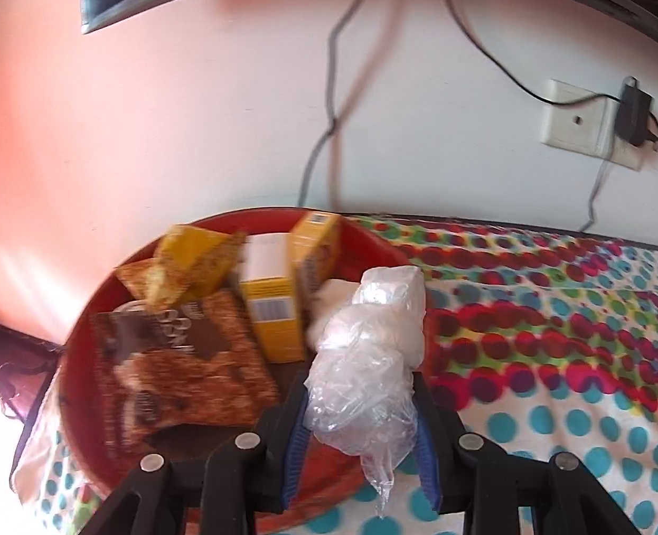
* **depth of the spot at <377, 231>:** 0.37 metres
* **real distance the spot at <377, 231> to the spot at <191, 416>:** 0.28 metres
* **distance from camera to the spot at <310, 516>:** 0.13 metres
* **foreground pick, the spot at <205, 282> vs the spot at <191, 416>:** the spot at <191, 416>
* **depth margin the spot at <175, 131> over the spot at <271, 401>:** 0.17 metres
